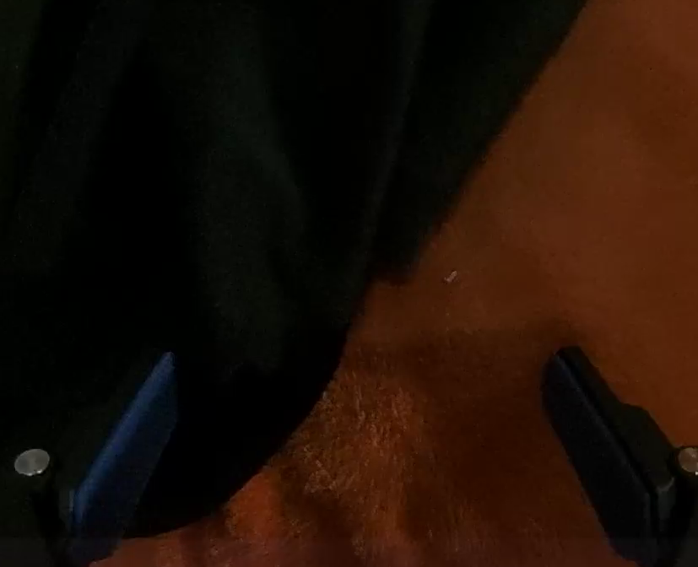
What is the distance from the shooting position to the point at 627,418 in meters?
0.077

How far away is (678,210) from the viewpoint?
0.277 ft

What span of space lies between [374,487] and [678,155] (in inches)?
3.77

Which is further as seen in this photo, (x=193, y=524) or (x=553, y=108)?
(x=193, y=524)

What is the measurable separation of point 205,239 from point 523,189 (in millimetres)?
74

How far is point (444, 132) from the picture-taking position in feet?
0.352

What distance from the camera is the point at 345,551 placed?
0.377 feet

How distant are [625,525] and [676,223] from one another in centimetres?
5.6

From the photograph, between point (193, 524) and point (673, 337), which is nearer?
point (673, 337)

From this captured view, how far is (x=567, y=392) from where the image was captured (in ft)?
0.287

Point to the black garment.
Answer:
[263, 45]

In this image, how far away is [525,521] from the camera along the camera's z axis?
0.310ft

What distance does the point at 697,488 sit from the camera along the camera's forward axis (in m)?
0.060

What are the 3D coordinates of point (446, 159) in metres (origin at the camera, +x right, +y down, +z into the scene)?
(0.021, -0.026, 0.109)

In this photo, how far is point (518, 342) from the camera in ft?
0.328

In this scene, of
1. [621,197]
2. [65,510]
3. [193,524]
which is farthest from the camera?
[193,524]

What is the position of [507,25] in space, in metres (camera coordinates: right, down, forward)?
(0.034, -0.055, 0.098)

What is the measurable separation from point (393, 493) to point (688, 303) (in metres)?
0.073
